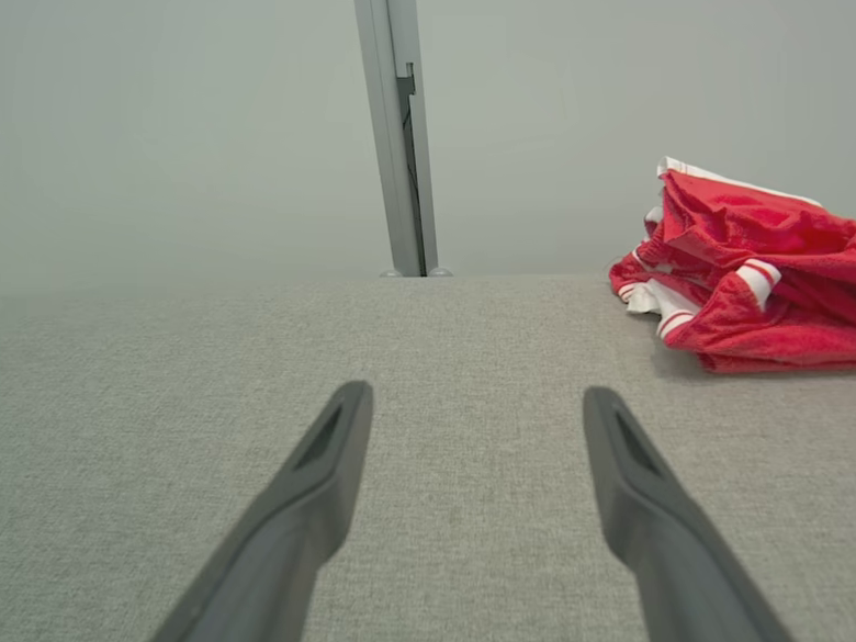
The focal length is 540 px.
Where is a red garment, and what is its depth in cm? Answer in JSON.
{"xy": [780, 290], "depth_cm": 31.3}
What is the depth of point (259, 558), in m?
0.069
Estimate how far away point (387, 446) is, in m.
0.270
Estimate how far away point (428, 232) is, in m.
0.749
